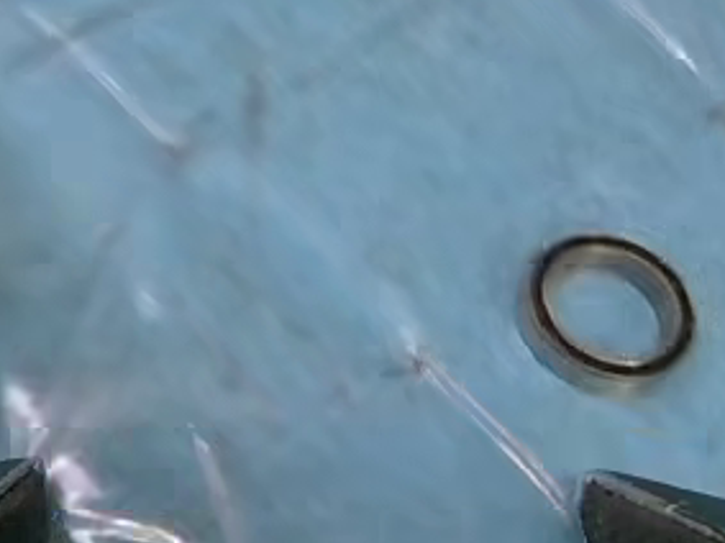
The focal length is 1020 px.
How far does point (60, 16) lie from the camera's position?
0.13m

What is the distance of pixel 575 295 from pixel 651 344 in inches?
0.42

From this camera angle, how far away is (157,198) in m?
0.12

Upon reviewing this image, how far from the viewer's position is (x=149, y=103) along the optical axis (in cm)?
12.8

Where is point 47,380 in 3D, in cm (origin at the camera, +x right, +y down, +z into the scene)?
(-3.4, 1.2, 10.6)

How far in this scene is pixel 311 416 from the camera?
110 mm

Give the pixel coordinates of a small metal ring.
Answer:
[610,308]

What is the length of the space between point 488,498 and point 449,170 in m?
0.04

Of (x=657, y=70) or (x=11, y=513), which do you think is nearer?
(x=11, y=513)

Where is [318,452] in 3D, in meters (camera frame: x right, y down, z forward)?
(-0.005, 0.020, 0.108)

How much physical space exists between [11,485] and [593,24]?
0.347 ft

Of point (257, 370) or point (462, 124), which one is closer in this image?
point (257, 370)

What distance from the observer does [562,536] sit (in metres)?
0.11

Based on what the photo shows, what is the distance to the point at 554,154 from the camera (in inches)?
5.48

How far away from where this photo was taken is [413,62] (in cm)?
14.2

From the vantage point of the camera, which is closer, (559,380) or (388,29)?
(559,380)

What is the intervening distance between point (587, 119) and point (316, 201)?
41mm

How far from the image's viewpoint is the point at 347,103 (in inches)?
5.34
